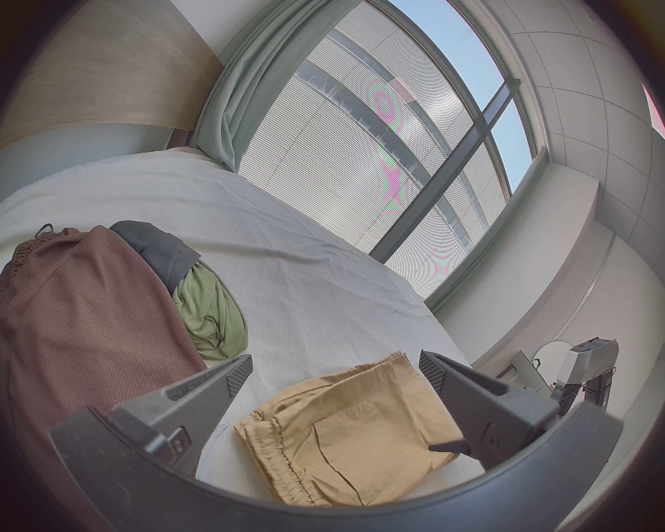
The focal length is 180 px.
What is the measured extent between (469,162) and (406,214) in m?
0.79

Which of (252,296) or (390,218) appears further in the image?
(390,218)

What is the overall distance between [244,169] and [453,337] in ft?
8.03

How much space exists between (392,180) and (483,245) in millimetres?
1357

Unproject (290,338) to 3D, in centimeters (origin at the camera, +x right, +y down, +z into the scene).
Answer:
(-7.4, 12.8, 30.1)

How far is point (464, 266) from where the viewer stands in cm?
175.0

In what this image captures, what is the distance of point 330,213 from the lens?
126.6cm

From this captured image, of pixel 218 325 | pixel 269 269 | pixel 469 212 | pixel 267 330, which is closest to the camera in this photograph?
pixel 218 325

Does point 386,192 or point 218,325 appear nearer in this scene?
point 218,325

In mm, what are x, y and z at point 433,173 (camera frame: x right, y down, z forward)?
(857, -784, 1295)

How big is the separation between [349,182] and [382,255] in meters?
0.67

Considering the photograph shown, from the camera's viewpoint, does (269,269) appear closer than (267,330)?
No

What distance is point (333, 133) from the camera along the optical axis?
0.96m

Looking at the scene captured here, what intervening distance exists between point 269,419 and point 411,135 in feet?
5.23

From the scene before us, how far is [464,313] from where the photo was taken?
169.4cm

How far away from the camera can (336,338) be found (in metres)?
0.38

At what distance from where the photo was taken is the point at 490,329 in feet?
4.69

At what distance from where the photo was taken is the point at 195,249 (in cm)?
29.2

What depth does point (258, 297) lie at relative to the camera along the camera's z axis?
0.33 metres

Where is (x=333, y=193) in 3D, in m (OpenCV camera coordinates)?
(0.007, -0.504, 1.185)

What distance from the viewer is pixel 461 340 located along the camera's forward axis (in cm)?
161.5

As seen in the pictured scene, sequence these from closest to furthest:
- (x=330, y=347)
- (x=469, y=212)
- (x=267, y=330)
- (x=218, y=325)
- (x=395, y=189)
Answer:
1. (x=218, y=325)
2. (x=267, y=330)
3. (x=330, y=347)
4. (x=395, y=189)
5. (x=469, y=212)

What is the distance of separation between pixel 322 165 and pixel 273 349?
1.11m
